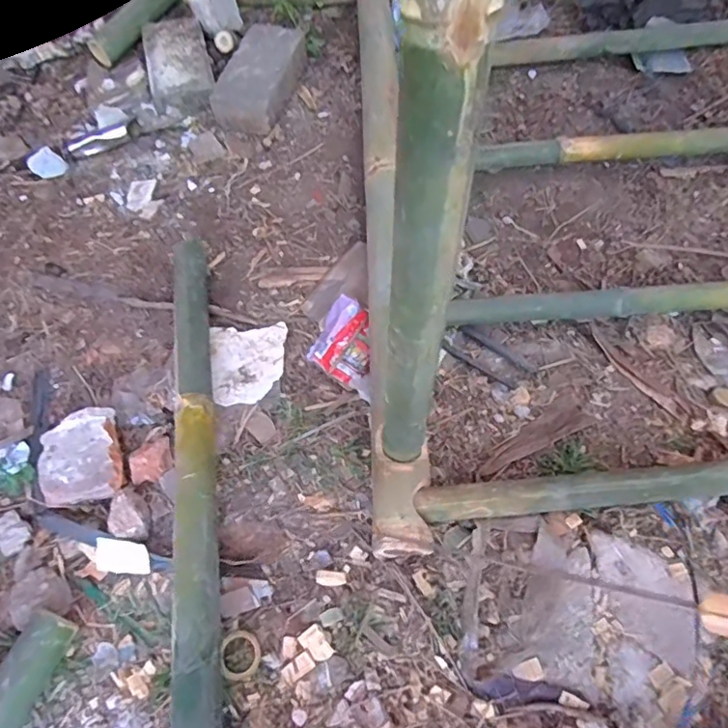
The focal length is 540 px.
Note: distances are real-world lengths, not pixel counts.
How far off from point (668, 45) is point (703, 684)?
98.2 cm

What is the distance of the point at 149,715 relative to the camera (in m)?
0.502

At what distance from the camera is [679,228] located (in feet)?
2.551

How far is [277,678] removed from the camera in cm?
51.3

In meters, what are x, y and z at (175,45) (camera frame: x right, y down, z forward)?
(-0.328, -0.552, 0.933)

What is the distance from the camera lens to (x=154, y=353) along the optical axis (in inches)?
26.99

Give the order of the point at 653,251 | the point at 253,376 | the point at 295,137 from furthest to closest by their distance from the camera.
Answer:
1. the point at 295,137
2. the point at 653,251
3. the point at 253,376

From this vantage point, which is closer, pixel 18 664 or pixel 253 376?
pixel 18 664

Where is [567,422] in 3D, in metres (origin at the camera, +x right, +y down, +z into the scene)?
(0.236, 0.068, 0.623)

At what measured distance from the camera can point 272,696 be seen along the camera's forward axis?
1.667ft

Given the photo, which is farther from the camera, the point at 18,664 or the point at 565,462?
the point at 565,462

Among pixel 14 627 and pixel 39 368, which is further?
pixel 39 368

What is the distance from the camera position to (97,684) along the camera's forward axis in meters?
0.516

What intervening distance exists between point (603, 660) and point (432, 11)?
21.28 inches

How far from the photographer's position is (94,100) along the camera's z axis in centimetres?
93.6

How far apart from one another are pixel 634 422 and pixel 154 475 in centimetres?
55.8

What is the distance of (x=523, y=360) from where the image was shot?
676 millimetres

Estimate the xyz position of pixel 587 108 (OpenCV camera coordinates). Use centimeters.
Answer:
(37.1, -42.4, 89.3)

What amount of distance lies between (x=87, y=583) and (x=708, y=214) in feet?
3.084

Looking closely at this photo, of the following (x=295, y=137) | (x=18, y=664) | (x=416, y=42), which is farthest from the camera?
(x=295, y=137)

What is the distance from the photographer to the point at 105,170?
2.851ft

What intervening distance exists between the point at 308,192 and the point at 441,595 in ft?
1.942

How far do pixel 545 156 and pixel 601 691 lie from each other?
68.1 centimetres
